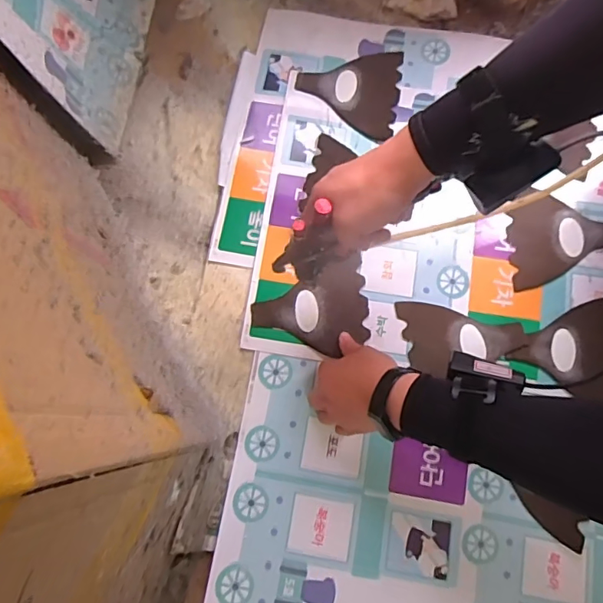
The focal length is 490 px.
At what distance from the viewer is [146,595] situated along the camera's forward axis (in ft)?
1.572

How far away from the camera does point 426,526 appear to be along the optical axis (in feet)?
1.773

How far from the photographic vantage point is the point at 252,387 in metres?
0.570

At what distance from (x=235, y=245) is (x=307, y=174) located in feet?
0.421

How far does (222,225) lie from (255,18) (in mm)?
315

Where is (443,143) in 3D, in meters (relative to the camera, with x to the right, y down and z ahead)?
(0.103, -0.115, 0.357)

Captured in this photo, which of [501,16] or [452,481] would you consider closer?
[452,481]

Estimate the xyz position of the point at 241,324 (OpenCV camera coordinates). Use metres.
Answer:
(-0.071, 0.027, 0.579)

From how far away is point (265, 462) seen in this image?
555 mm

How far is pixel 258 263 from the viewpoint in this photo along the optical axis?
0.594 metres

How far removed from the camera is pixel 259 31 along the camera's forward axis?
2.254ft

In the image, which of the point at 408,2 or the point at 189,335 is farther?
the point at 408,2

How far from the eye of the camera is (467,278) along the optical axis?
59.3 centimetres

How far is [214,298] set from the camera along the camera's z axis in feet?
1.975

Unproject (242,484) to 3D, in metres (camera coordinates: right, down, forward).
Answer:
(-0.066, 0.204, 0.546)

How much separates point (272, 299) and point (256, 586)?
0.311 meters

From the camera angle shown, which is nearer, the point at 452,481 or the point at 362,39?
the point at 452,481

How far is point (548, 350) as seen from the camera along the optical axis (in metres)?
0.569

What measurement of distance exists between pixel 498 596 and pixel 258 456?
29.8 centimetres

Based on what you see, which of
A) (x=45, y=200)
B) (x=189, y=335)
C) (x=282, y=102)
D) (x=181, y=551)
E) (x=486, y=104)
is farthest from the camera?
(x=282, y=102)

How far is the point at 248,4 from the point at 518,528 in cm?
74.9

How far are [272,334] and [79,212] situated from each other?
243mm

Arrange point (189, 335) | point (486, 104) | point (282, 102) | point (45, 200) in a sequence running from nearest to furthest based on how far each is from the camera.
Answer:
point (486, 104) < point (45, 200) < point (189, 335) < point (282, 102)
